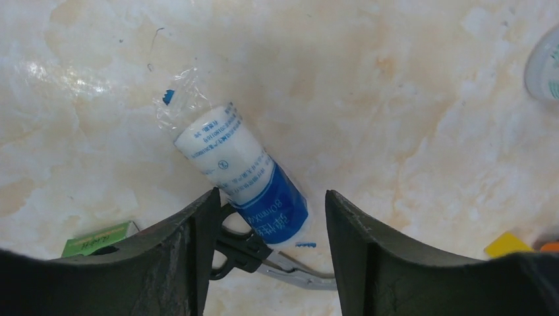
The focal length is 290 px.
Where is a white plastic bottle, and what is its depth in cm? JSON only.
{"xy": [542, 66], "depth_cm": 16.6}
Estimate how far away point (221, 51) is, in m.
0.140
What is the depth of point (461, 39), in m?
0.159
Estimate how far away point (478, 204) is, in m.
0.217
